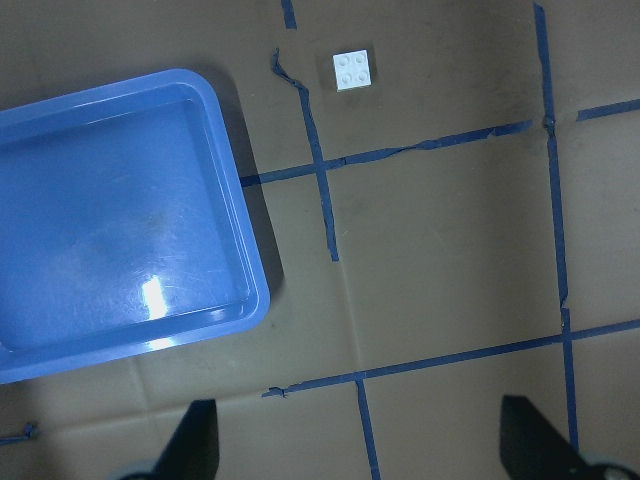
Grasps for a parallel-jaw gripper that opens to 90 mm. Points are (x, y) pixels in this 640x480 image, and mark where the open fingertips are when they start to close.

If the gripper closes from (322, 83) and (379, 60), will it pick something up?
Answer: Yes

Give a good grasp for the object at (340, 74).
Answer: [[324, 76], [378, 67]]

